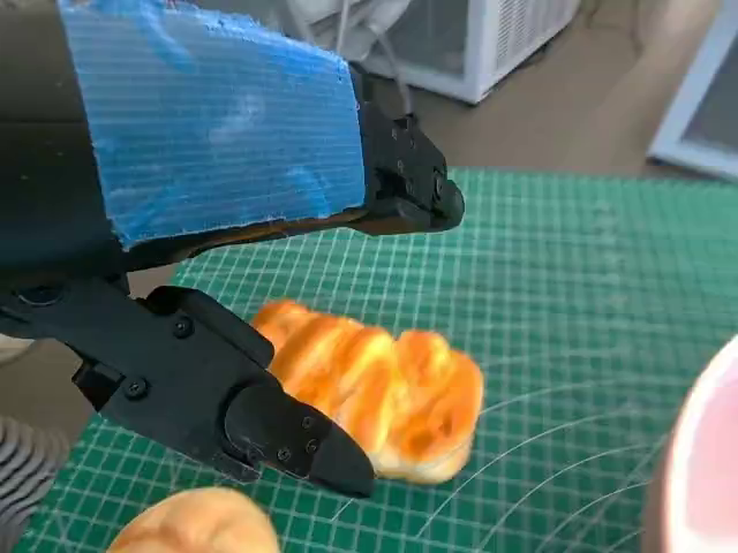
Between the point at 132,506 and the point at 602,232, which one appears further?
the point at 602,232

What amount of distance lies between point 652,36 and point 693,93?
734 mm

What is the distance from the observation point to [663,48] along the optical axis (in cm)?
153.1

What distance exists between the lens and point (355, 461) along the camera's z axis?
4.26 inches

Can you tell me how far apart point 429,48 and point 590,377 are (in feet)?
4.979

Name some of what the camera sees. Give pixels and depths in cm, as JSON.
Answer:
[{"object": "golden ridged bread", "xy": [381, 386], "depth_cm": 18.2}, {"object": "round bun", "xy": [197, 524], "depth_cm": 15.9}]

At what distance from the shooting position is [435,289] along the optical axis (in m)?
0.259

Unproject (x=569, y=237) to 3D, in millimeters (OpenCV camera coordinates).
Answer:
(122, -25, 272)

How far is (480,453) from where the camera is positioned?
20.2 centimetres

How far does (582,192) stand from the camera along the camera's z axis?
29.3cm

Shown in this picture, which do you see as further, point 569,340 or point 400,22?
point 400,22

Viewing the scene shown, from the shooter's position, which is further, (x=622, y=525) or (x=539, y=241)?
(x=539, y=241)

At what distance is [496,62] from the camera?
149.4 cm

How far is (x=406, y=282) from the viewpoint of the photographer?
263mm

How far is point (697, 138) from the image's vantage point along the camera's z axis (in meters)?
1.103

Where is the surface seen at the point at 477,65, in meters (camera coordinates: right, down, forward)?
(0.351, -0.682, 1.428)

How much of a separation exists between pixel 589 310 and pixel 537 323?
2.9 cm

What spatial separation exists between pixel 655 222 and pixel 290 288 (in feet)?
0.735
